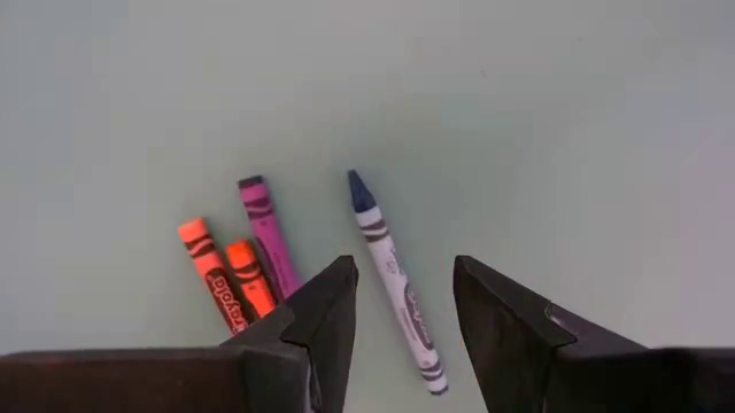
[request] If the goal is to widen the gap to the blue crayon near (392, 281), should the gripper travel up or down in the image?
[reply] up
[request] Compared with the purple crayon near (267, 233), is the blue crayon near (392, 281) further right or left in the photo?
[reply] right
